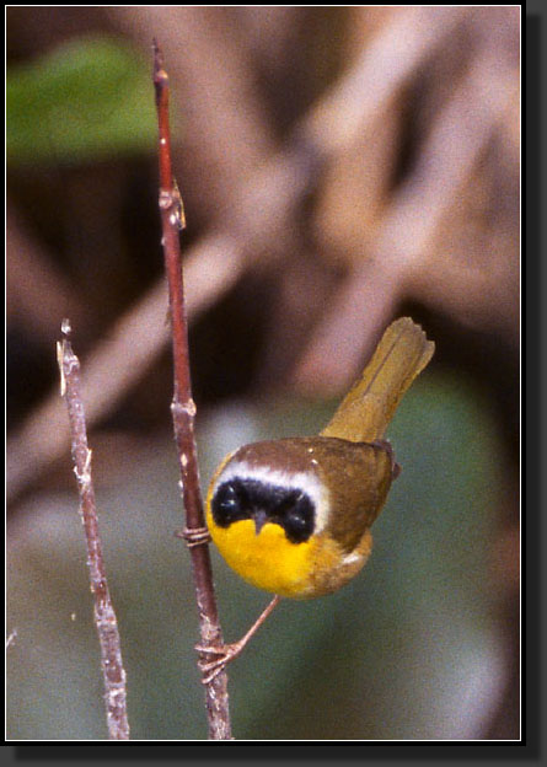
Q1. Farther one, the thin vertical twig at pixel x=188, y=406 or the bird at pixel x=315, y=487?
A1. The bird, by depth.

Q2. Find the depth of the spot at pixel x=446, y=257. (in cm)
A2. Approximately 48.1 cm.

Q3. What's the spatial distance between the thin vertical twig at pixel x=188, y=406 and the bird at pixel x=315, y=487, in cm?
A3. Roughly 8.1 cm.

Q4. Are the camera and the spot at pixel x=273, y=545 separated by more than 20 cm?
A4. yes

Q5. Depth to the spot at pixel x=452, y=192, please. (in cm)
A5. About 44.3 cm from the camera.

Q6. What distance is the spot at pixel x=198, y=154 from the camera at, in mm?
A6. It's about 482 mm away.

